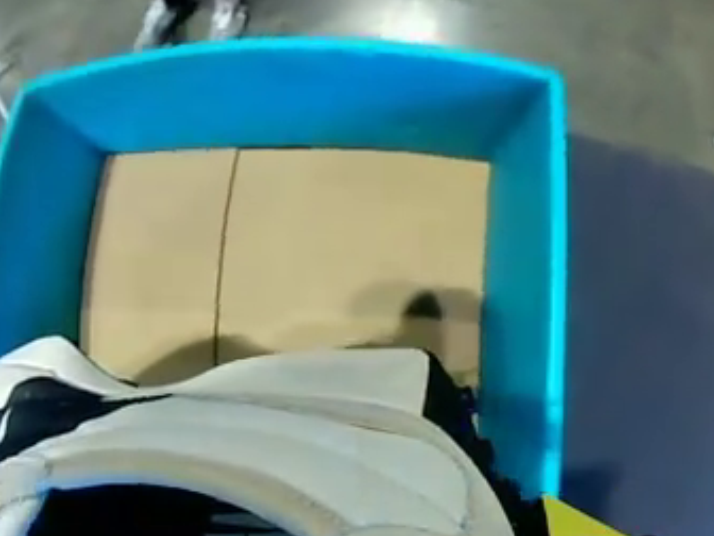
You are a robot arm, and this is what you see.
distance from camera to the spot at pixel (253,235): 13.8 in
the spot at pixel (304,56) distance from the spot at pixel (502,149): 6.3 in
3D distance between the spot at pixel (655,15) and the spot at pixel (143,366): 74.9 in
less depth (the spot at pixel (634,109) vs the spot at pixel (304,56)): the spot at pixel (304,56)
